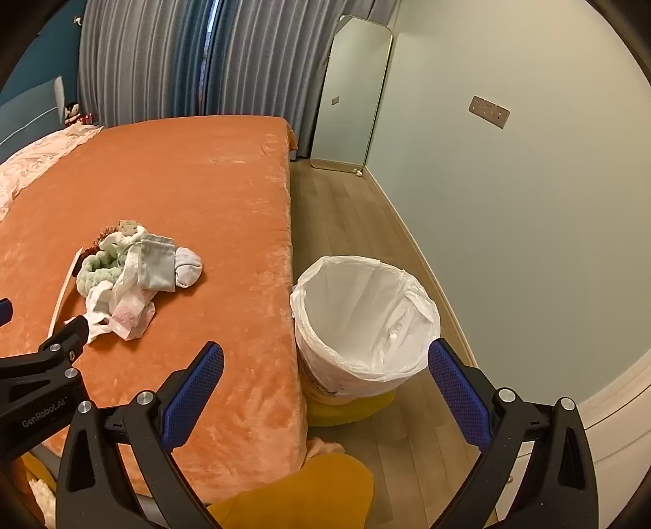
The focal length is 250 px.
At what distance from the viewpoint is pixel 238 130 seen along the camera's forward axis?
1.046 meters

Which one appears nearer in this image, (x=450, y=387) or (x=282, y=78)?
(x=450, y=387)

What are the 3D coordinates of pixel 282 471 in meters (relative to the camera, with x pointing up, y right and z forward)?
(-0.246, -0.056, 0.239)

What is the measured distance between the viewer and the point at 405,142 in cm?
145.9

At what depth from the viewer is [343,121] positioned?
6.076 feet

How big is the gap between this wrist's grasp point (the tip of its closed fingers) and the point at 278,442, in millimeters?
231

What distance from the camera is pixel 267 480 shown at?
0.734 ft

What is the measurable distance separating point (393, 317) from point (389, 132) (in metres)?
1.663

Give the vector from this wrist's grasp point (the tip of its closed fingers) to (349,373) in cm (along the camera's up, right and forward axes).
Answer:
(-10.0, 2.9, 19.5)

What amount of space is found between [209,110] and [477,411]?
2240 millimetres

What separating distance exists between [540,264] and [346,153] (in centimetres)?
184.4

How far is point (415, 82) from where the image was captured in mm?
1252

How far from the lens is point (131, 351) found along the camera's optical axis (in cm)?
28.3

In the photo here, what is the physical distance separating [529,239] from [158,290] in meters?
1.069

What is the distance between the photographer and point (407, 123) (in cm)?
141.5

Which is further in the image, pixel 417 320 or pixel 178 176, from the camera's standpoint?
pixel 178 176

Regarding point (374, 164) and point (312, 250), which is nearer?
point (312, 250)

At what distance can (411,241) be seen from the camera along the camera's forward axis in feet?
4.669

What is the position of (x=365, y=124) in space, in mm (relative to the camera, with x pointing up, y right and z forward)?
(1284, 328, 1888)

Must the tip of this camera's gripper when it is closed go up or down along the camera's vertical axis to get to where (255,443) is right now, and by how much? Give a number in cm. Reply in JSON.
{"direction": "down", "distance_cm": 17.5}

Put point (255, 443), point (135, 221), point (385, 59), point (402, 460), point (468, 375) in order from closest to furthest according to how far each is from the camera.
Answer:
1. point (468, 375)
2. point (255, 443)
3. point (135, 221)
4. point (402, 460)
5. point (385, 59)

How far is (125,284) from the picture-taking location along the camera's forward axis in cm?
29.5

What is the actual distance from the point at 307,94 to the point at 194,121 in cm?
96.5

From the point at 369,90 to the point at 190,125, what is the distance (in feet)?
4.753

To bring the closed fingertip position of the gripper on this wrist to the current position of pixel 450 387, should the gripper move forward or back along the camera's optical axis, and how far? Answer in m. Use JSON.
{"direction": "back", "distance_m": 0.041}

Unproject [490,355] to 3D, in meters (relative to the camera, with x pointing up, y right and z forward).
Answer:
(-0.335, 0.663, 0.828)

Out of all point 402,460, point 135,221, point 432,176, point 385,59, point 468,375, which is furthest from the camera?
point 385,59
